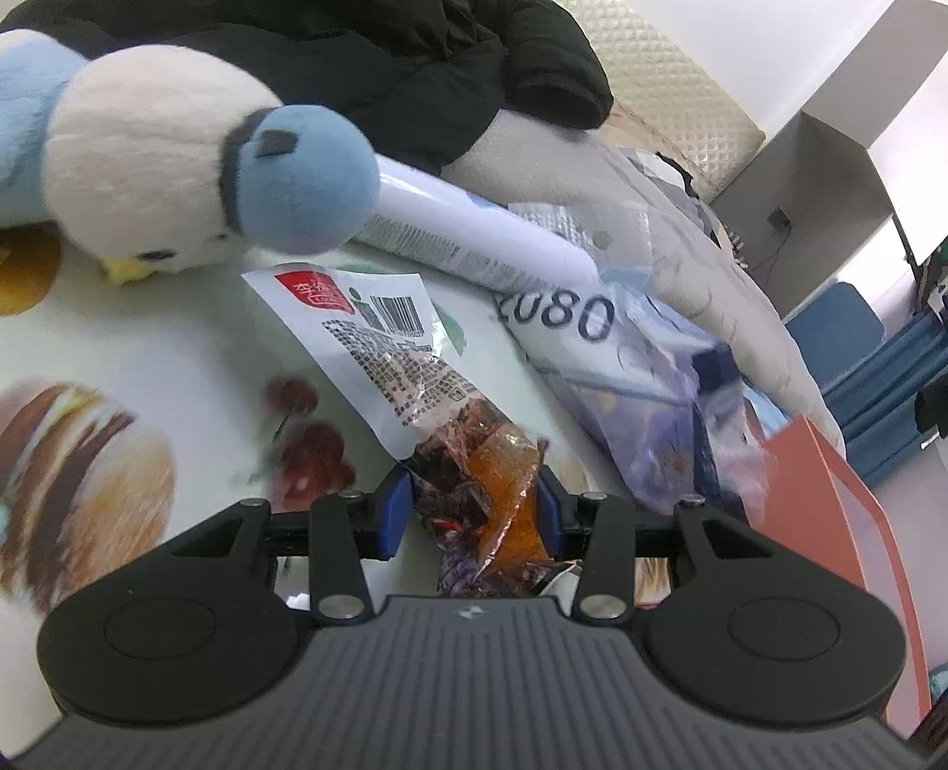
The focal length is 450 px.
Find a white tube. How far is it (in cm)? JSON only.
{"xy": [426, 220], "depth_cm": 26.2}
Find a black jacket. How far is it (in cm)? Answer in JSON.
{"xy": [422, 76], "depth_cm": 34.4}
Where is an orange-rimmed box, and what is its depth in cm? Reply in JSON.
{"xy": [821, 512], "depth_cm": 20.9}
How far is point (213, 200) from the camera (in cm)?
13.5
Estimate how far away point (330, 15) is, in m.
0.271
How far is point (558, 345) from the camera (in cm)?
27.8
